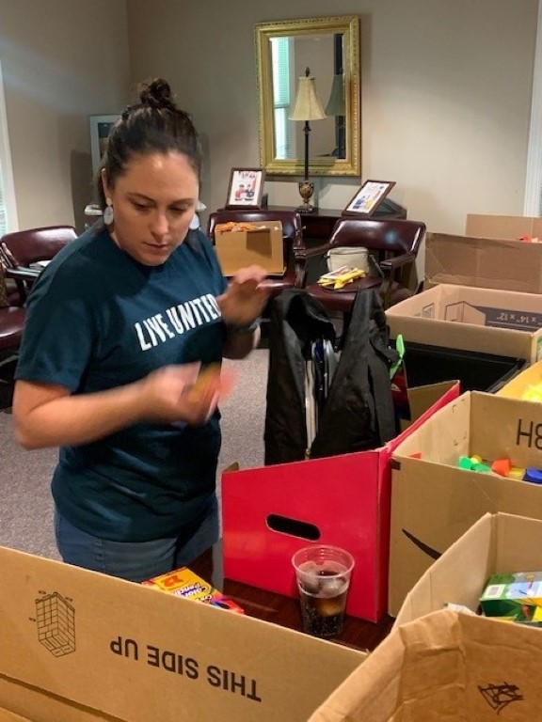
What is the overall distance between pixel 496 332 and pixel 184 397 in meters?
1.02

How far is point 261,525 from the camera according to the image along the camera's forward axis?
4.03 ft

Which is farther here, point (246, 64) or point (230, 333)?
point (246, 64)

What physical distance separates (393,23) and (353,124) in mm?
673

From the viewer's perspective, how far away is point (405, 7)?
16.5 feet

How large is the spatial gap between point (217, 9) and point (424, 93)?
66.0 inches

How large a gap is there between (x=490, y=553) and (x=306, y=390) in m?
0.44

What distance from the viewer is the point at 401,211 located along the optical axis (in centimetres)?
535

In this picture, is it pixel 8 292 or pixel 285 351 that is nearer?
pixel 285 351

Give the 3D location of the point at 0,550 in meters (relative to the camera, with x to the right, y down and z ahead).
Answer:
(-0.31, 0.22, 0.91)

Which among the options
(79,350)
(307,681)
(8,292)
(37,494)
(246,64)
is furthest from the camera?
(246,64)

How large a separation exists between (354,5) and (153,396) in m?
4.72

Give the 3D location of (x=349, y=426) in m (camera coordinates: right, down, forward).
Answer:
(0.13, 0.11, 1.29)

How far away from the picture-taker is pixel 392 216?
5.27 meters

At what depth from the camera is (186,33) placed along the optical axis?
5848 mm

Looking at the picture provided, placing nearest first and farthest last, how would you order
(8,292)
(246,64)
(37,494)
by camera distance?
1. (37,494)
2. (8,292)
3. (246,64)

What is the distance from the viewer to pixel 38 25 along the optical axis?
17.4 feet

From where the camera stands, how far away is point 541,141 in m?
4.86

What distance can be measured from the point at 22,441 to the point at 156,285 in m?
0.34

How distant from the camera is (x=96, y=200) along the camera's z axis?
138 centimetres

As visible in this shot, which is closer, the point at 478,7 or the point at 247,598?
the point at 247,598

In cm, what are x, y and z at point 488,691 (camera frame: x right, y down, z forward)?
(21, 31, 75)

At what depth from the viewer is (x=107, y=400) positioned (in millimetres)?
1167
